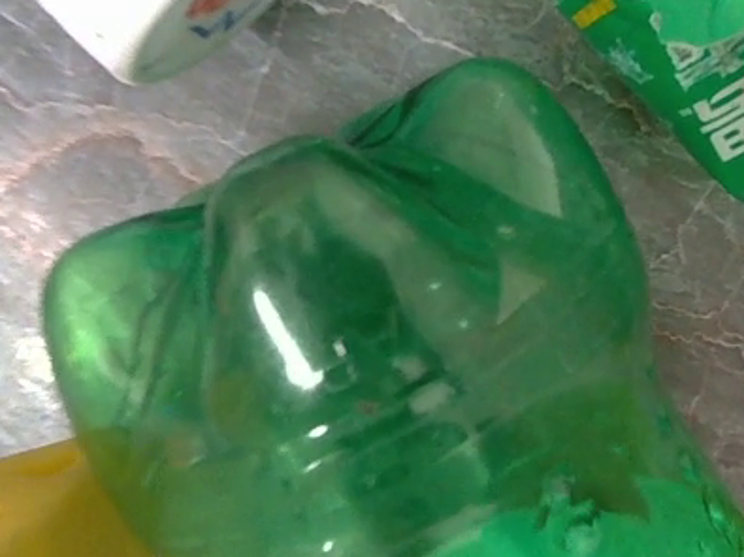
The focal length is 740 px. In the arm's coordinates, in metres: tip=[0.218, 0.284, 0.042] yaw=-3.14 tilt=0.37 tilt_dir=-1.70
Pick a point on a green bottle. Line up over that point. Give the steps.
Green bottle: at (405, 367)
Going straight down, the gripper lands at: (470, 466)
Offset right in the picture ≈ -0.007 m
Offset up in the picture ≈ 0.021 m
Picture right, in the arm's axes = (cos(yaw), sin(yaw)) = (cos(-3.14), sin(-3.14)) = (-1.000, -0.002)
Picture up, in the arm's axes = (-sin(yaw), cos(yaw)) = (0.002, -1.000)
Move = offset right × picture right + offset up × picture up = -0.007 × (-1.000, -0.002) + 0.021 × (0.002, -1.000) = (0.007, -0.021) m
Goal = tip + move = (0.218, 0.284) + (0.007, -0.021) = (0.225, 0.263) m
Length of the move = √(0.007² + (-0.021)²) = 0.022 m
Lined up to begin with (within 0.02 m)? 0.022 ≥ 0.02, so no
